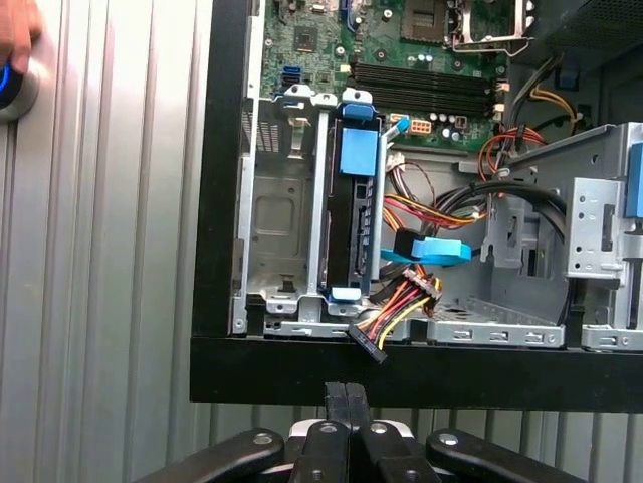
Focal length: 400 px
Checking: how far is the green motherboard @ (422, 40) from my camera right now?
=> The camera is 0.373m from the green motherboard @ (422, 40).
Depth to the disk @ (354, 216), please.
=> That's 0.234m.
depth of pixel (236, 374)
=> Looks like 0.209m.
